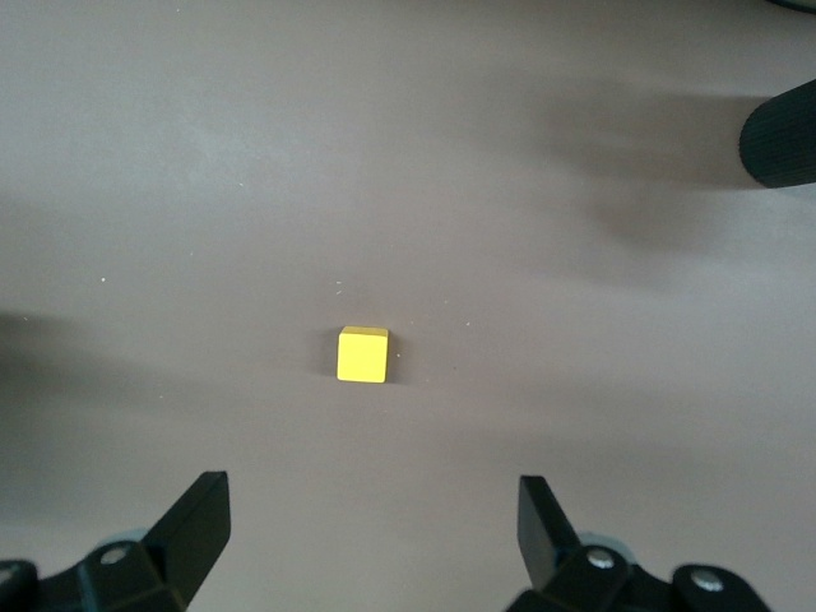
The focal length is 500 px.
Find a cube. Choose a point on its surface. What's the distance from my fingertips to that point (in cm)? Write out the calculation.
Where the fingertips would meet: pixel (378, 487), depth ≈ 16.4 cm
Cube: pixel (364, 344), depth ≈ 50.7 cm
Forward = object depth − fingertip depth = 50.7 − 16.4 = 34.3 cm
Right of the fingertips ≈ -3.8 cm
Down from the fingertips ≈ -2.2 cm
Straight-line distance = √(forward² + right² + down²) = √(34.3² + (-3.8)² + (-2.2)²) = 34.6 cm
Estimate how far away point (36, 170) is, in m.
0.53
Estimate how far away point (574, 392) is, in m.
0.56
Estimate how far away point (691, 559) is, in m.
0.59
